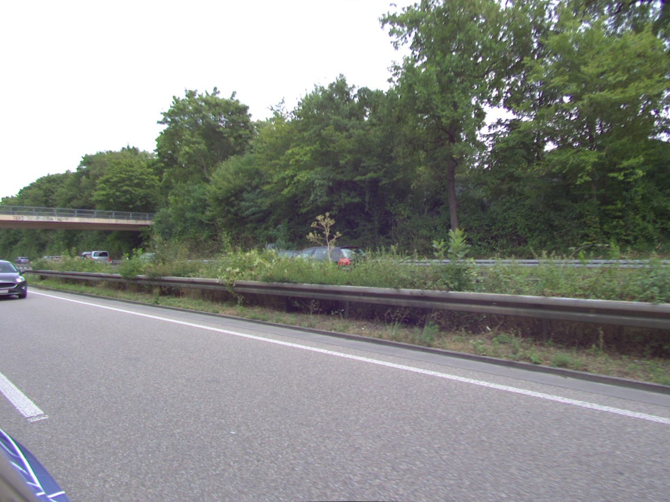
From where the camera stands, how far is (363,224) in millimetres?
30378

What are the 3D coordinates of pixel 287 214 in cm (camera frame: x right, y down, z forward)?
(-419, -317, 3765)

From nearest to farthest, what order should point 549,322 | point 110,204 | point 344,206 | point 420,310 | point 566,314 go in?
point 566,314 < point 549,322 < point 420,310 < point 344,206 < point 110,204

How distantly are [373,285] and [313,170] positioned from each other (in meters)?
24.0

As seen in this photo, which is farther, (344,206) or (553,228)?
(344,206)

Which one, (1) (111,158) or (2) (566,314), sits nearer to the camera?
(2) (566,314)

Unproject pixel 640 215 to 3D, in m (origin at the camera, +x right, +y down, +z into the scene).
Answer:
(14.39, -1.62, 19.04)

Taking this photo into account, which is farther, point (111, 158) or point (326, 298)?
point (111, 158)

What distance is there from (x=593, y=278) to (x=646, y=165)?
54.7ft

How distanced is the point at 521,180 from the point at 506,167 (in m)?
4.73

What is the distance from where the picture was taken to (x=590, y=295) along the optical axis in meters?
5.93

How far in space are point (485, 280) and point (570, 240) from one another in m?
16.3

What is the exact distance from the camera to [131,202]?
6438cm

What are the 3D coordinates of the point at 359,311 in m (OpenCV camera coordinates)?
(0.56, 1.28, 9.16)

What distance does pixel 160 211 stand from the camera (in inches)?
2272

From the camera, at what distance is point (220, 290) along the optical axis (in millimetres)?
11962

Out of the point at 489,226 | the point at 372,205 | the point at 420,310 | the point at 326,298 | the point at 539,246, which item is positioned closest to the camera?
the point at 420,310

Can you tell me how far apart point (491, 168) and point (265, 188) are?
69.1 ft

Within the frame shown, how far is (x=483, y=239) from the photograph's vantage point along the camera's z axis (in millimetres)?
24720

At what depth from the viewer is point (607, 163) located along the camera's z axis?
18692mm

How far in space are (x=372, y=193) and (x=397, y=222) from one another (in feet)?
8.74

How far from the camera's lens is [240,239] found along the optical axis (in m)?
41.6

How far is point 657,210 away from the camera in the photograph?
19192 millimetres
